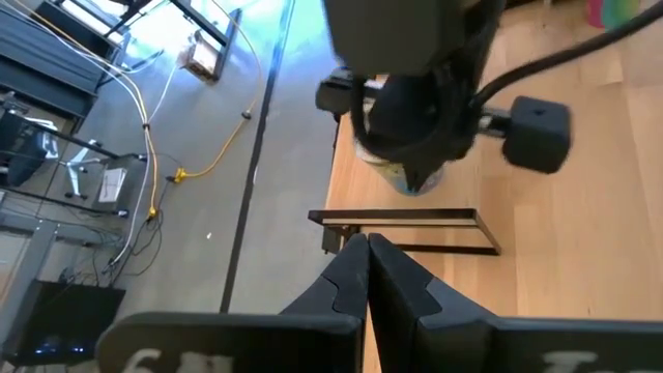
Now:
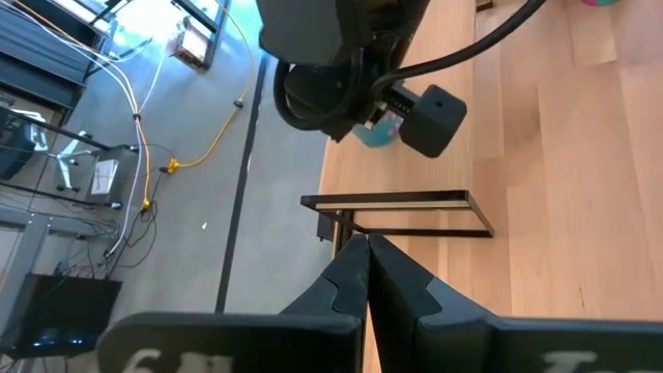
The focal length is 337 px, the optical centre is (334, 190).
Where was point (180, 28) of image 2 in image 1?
[192, 41]
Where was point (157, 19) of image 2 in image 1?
[170, 31]
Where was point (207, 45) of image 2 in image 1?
[217, 57]
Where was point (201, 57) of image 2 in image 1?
[211, 69]
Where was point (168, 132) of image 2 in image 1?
[176, 142]
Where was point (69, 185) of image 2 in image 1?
[78, 193]
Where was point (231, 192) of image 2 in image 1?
[237, 202]
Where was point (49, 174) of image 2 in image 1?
[58, 181]
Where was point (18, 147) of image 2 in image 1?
[29, 155]
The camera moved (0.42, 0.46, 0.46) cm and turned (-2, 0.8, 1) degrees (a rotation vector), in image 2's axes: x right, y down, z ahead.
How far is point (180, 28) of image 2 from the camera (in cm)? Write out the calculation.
Same point in image 1: (192, 41)
Lens distortion: small
With the camera's turn undone = (192, 41) rotated by (2, -0.8, -1) degrees = (181, 28)
Shift in x = 181 − 180 = 1 px, too small to triangulate
Estimated depth ≈ 267.2 cm
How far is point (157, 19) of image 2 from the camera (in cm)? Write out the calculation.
Same point in image 1: (170, 31)
Lens distortion: small
With the camera's turn undone = (170, 31) rotated by (2, -0.8, -1) degrees = (158, 18)
Shift in x = 158 − 157 = 1 px, too small to triangulate
Estimated depth ≈ 353.5 cm
